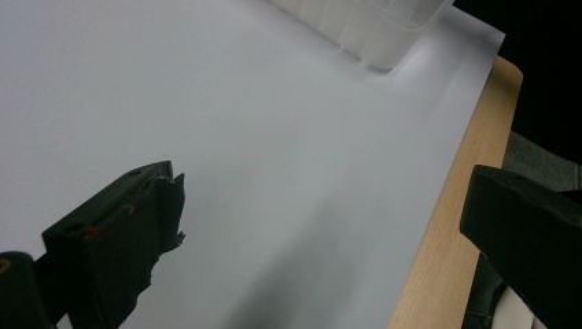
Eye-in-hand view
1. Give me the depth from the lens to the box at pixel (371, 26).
26.4 cm
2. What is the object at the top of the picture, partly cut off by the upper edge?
A translucent plastic container
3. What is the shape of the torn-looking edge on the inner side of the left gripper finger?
Jagged and irregular
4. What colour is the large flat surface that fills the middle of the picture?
The large flat surface is a pale grey-white.
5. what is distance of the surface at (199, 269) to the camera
15.1 cm
